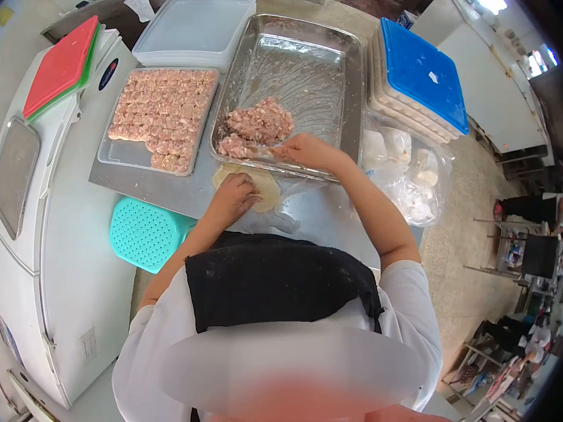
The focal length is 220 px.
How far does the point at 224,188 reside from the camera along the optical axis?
0.420m

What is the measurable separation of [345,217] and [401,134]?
0.874 ft

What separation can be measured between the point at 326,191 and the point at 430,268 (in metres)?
1.521

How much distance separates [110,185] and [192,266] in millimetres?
433

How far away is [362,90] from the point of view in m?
0.455

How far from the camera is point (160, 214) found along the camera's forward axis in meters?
0.704

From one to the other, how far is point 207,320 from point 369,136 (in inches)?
18.68

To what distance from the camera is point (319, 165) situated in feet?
1.264

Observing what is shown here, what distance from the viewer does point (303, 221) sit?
1.705ft

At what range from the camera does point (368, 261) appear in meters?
0.542

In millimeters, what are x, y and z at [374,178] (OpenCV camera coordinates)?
(204, -70, 441)

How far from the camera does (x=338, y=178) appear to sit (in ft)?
1.226

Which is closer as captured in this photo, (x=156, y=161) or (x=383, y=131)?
(x=156, y=161)

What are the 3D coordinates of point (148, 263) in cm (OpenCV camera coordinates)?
(-50.2, 20.0, 69.6)

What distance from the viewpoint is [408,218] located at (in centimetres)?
47.8

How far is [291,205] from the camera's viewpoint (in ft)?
1.696

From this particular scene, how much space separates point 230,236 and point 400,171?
0.406 m

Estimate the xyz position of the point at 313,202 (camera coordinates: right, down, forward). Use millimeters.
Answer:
(77, -21, 519)

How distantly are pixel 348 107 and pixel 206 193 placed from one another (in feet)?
1.384
